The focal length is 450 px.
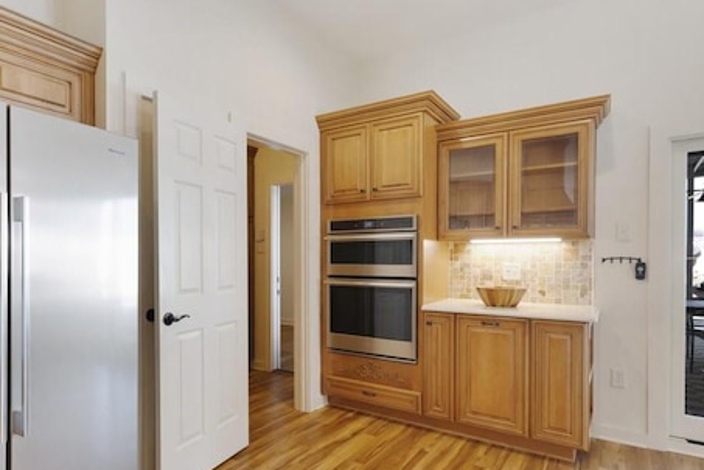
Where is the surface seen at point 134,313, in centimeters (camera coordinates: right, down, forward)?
(-97, 35, 188)

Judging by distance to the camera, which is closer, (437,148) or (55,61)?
(55,61)

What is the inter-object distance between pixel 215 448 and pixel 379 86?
11.0 feet

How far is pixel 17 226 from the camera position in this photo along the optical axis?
146cm

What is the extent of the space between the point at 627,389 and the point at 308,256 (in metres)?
2.40

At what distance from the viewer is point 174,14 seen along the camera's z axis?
247 cm

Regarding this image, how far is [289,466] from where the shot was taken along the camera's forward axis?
260 centimetres

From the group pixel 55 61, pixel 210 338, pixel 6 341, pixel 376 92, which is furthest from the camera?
pixel 376 92

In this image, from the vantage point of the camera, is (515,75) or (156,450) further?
(515,75)

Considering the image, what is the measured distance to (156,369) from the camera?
213 centimetres

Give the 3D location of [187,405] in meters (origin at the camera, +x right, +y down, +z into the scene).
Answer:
(-0.89, 0.92, 2.30)

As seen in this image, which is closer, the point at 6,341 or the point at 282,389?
the point at 6,341

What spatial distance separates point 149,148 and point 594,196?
2888 millimetres

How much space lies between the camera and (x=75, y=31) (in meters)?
2.19

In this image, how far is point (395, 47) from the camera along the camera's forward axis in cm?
410

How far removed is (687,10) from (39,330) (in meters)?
4.08

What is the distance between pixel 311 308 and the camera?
362cm

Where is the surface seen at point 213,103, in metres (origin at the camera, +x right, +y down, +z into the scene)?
(-0.84, -0.79, 2.65)

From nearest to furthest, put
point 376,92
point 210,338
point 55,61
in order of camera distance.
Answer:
1. point 55,61
2. point 210,338
3. point 376,92

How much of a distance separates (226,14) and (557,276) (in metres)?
2.94

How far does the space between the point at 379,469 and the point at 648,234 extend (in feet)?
7.62

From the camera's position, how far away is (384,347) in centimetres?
339

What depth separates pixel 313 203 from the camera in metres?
3.67
